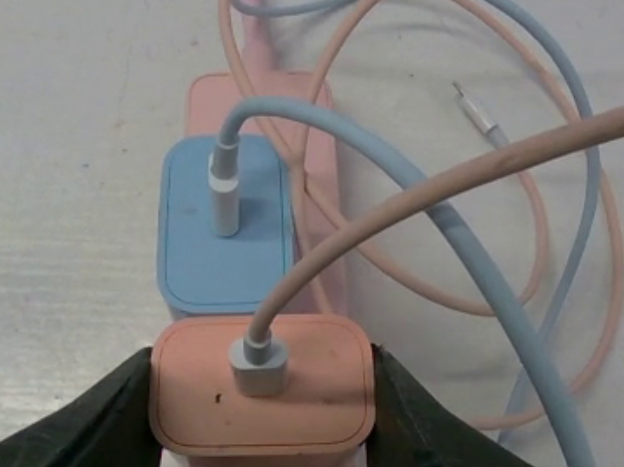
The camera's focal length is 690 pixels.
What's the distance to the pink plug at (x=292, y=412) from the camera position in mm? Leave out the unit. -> 125
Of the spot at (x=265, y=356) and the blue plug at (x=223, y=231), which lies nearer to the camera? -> spot at (x=265, y=356)
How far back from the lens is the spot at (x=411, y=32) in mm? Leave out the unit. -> 252
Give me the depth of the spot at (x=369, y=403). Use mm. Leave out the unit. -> 126
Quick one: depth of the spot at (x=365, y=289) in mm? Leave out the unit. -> 211
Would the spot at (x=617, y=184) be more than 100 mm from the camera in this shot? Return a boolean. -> True
